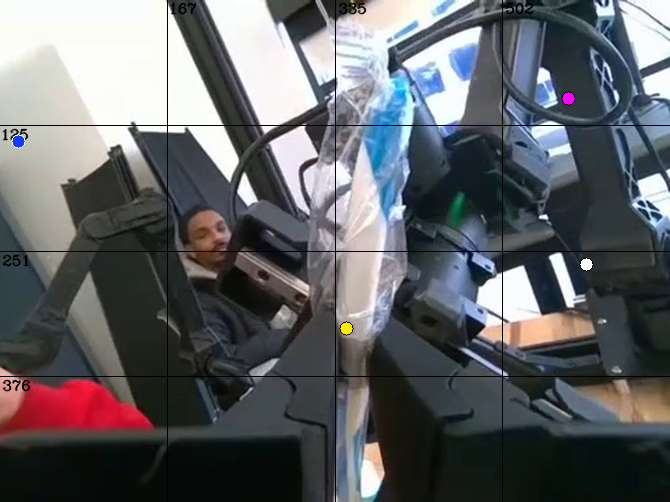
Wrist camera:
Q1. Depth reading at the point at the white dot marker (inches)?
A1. From where the picture was taken, the point at the white dot marker is about 19.1 in away.

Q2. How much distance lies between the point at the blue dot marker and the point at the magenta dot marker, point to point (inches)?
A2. distance from the point at the blue dot marker to the point at the magenta dot marker is roughly 78.3 in

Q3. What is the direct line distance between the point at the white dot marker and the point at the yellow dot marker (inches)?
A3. The direct distance between the point at the white dot marker and the point at the yellow dot marker works out to 18.5 in.

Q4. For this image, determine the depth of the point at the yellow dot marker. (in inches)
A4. The camera is separated from the point at the yellow dot marker by 3.7 in.

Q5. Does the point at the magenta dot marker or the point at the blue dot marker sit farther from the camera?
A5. Between the point at the magenta dot marker and the point at the blue dot marker, the greater distance from the camera belongs to the point at the blue dot marker.

